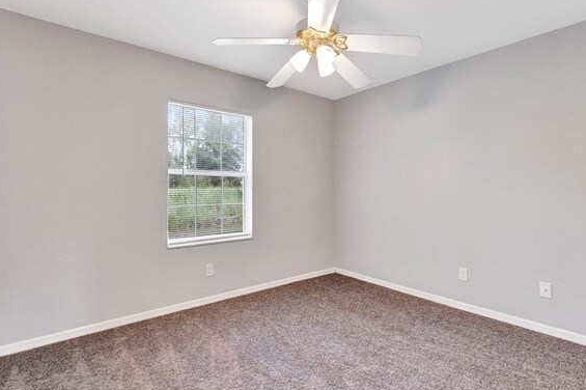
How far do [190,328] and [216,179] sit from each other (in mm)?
1435

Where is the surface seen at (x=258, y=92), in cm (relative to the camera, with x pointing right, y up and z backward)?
(-38, 114, -352)

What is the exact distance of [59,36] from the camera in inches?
95.6

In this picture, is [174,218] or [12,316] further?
[174,218]

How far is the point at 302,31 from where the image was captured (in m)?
1.96

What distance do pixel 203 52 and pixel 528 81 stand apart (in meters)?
2.78

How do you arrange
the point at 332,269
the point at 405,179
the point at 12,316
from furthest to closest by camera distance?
the point at 332,269 > the point at 405,179 > the point at 12,316

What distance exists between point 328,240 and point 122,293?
2.44 meters

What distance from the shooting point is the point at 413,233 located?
332 cm

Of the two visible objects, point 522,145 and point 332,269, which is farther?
point 332,269

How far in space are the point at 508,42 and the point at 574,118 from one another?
2.69ft

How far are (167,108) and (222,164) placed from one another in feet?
2.47

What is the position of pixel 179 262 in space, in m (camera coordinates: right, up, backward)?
(-1.06, -0.64, -3.01)

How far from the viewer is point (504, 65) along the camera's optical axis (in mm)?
2593

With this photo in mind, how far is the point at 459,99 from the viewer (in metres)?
2.91

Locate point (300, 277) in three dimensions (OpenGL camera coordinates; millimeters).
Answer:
(97, -1028, -3917)

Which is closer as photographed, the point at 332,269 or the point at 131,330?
the point at 131,330

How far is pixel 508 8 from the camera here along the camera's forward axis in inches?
81.3

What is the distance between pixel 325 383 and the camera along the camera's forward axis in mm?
1842

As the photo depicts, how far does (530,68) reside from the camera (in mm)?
2444

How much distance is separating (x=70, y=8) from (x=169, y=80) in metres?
0.85

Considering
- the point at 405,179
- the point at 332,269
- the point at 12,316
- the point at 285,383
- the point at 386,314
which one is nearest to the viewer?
the point at 285,383

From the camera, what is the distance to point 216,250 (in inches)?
128
